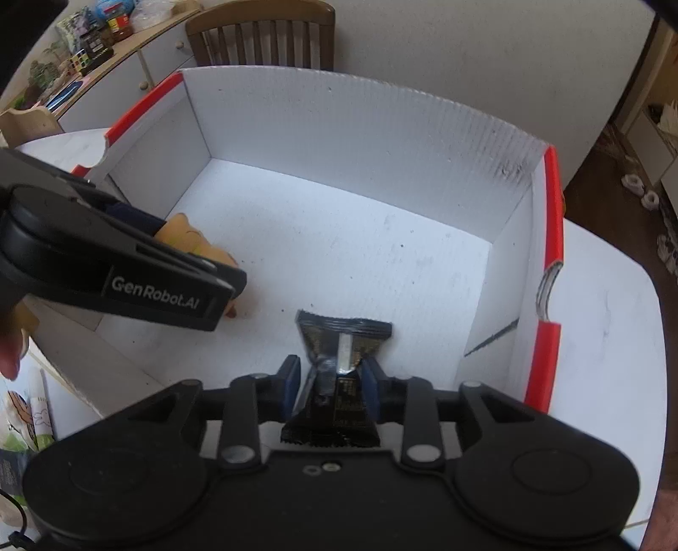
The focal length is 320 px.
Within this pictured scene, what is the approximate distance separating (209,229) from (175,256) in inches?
5.72

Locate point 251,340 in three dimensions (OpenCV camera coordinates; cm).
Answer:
(-5.6, 3.5, 21.0)

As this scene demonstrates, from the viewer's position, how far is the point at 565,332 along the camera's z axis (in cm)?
20.4

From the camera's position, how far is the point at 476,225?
22.7cm

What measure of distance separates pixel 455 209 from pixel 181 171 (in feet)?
0.79

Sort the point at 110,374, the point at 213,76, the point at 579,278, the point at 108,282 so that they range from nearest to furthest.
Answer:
the point at 108,282 → the point at 110,374 → the point at 213,76 → the point at 579,278

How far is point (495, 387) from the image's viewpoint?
0.410 feet

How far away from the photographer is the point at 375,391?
107mm

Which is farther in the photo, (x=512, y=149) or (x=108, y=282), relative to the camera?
(x=512, y=149)

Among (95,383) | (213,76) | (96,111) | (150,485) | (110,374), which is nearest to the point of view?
(150,485)

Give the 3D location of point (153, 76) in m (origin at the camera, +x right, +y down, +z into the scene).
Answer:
(-0.484, -0.576, 0.601)

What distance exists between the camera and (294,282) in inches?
8.97

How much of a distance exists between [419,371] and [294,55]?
0.93 m

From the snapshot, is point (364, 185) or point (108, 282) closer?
point (108, 282)

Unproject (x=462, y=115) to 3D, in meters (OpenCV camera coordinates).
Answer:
(0.077, -0.103, 0.155)

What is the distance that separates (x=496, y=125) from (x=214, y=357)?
0.774 ft

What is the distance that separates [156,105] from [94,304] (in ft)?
0.64

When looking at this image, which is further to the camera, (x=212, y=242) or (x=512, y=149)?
(x=212, y=242)

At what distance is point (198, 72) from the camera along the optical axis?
18.9 cm

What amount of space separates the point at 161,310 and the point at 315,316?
9.3cm

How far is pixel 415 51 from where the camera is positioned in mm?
683

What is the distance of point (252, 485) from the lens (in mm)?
48

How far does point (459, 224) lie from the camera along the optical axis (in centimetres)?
23.6
